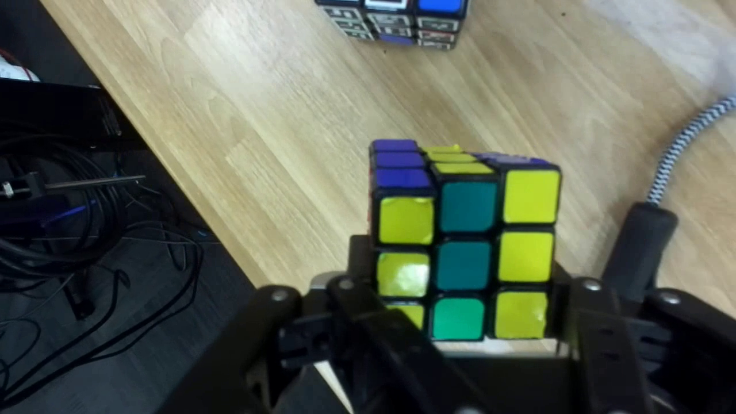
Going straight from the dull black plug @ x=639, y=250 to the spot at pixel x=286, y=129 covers 171mm.
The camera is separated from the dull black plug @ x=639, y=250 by 174mm.
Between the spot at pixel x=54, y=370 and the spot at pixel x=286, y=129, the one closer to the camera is the spot at pixel x=286, y=129.
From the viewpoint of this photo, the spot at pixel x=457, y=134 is 197mm away.
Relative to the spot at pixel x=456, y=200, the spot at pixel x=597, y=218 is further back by 61mm.
